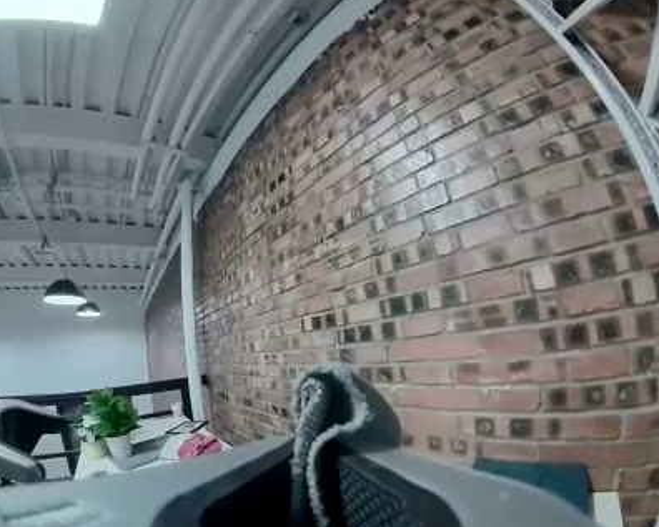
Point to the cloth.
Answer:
(322,464)

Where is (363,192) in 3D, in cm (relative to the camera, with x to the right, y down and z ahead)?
(10.4, -22.0, 77.3)

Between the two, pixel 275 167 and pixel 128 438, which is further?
pixel 275 167

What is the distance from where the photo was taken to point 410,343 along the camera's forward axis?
59.9 centimetres

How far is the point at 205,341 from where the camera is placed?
1705mm

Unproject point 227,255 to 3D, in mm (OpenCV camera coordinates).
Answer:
(-630, -64, 1491)

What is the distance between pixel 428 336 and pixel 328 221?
19.68 inches

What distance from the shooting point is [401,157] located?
68.7 cm

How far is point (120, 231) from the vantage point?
2.787 m

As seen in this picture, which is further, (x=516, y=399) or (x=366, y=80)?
(x=366, y=80)

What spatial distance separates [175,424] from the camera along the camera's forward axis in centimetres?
100.4

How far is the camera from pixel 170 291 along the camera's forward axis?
2696mm

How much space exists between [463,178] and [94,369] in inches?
202.77

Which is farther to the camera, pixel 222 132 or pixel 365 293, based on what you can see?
pixel 222 132

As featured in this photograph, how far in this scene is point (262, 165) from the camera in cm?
127.2

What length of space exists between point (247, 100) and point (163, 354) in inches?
128.14

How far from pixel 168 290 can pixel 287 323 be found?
2561 millimetres

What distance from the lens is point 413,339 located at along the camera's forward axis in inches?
23.43
